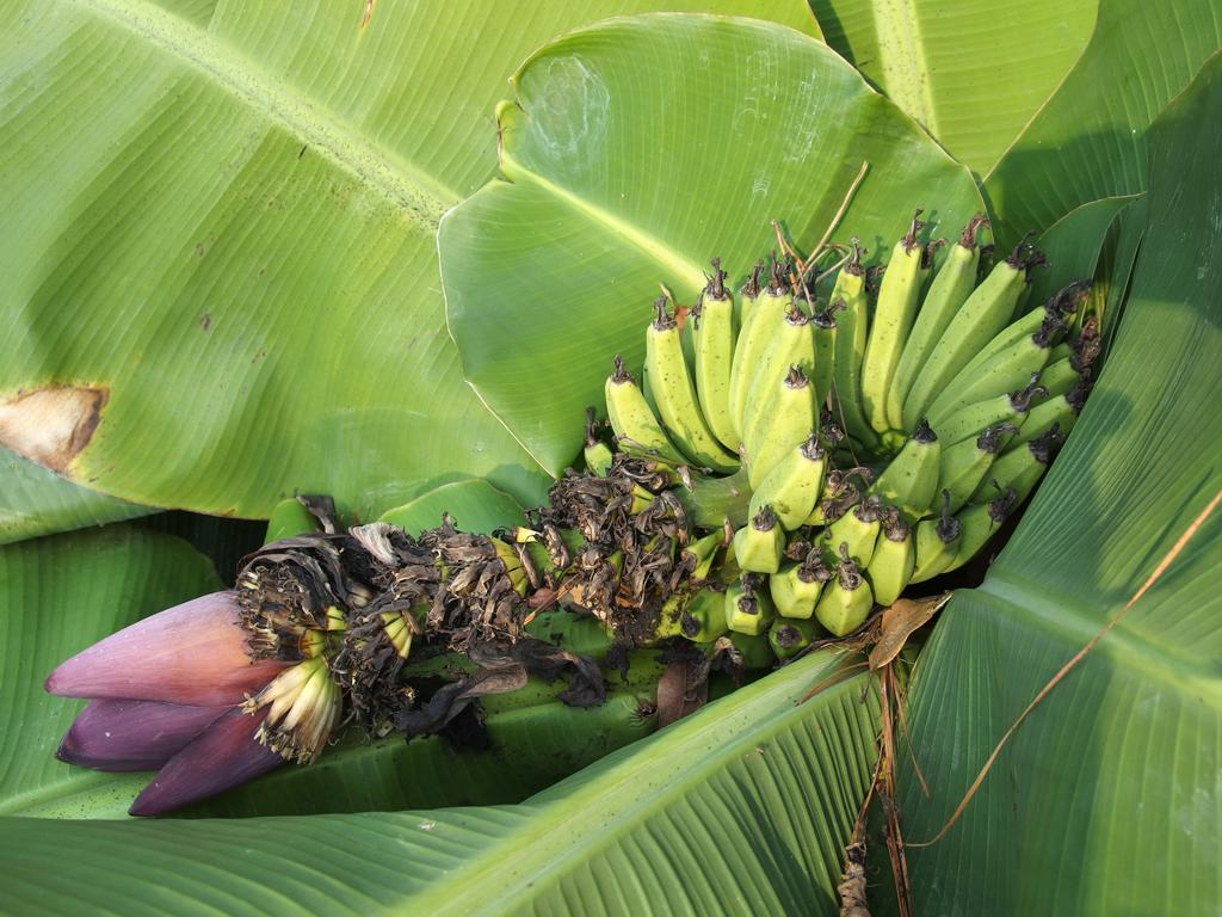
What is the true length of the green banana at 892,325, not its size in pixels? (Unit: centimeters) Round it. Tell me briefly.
close to 14 centimetres
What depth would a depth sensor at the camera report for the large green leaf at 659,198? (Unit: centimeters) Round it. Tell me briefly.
That's 92 centimetres.
